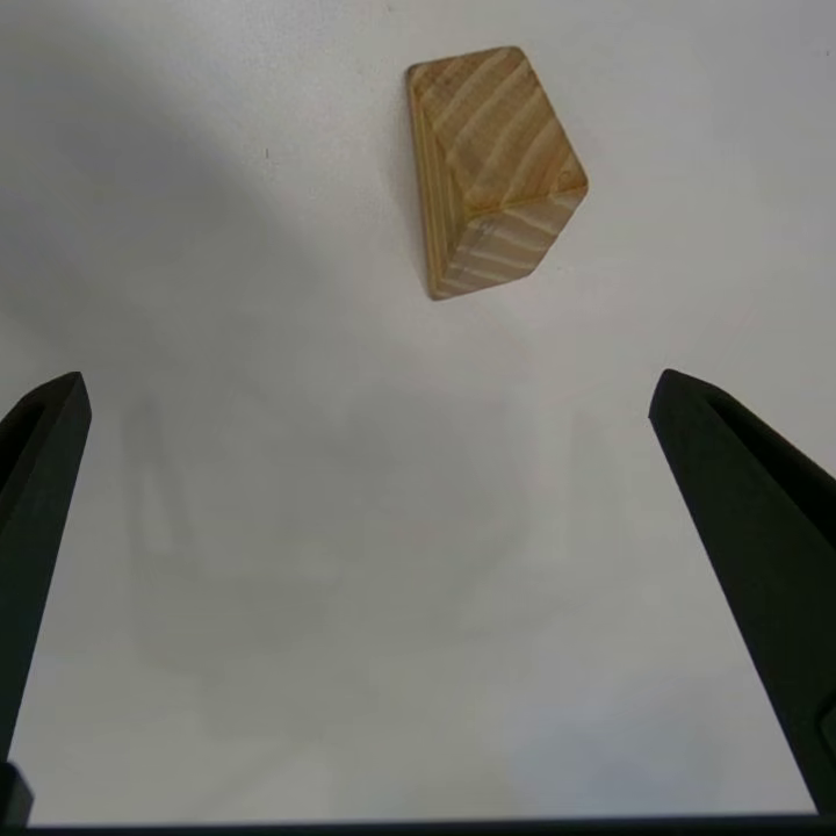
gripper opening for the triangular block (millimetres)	31
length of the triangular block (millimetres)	47
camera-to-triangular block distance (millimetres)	138
